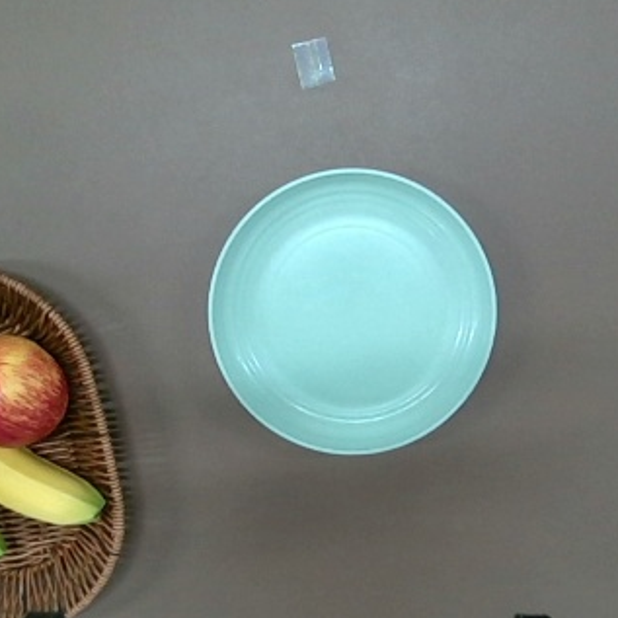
1. What is the distance between the camera and the mint-green plate?
The depth is 53.4 cm.
2. The mint-green plate width?
About 19.6 cm, judging by the image.
3. How far does the small pale scrap lie from the point of view of this shot?
Around 50.8 cm.
